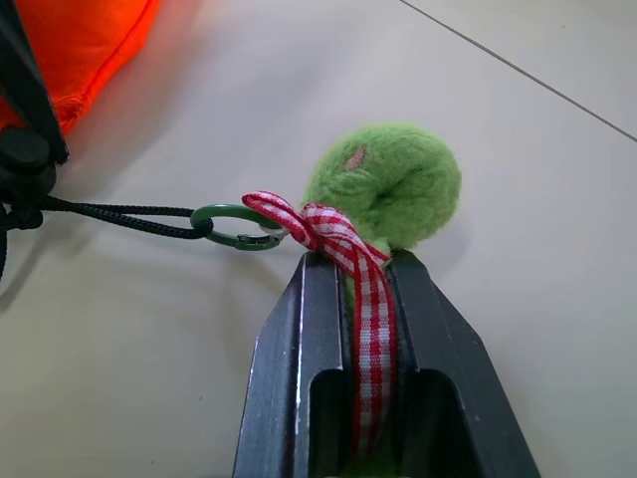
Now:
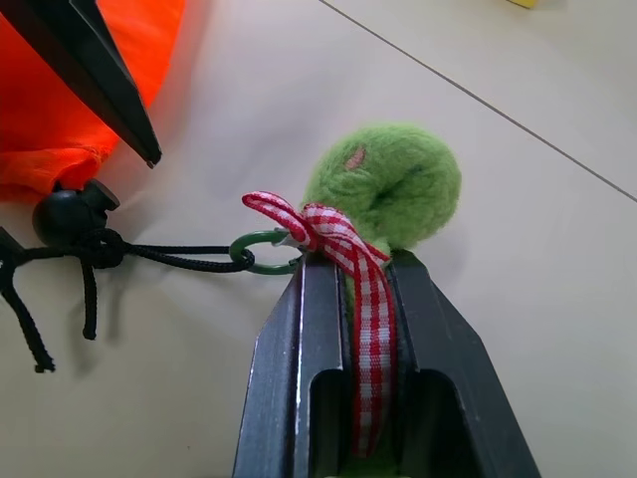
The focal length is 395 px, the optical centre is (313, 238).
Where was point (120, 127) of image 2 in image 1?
moved
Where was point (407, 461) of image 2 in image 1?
on the gripper
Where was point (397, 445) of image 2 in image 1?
on the gripper
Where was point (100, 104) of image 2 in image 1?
moved
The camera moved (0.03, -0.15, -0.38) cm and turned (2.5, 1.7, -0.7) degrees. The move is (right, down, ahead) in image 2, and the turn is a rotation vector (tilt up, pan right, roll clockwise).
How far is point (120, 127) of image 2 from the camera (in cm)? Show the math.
In image 1: it moved, so can't triangulate
Depth ≈ 10.3 cm
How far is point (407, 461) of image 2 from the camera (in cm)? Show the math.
In image 1: it moves with the camera, so can't triangulate
Depth ≈ 6.0 cm
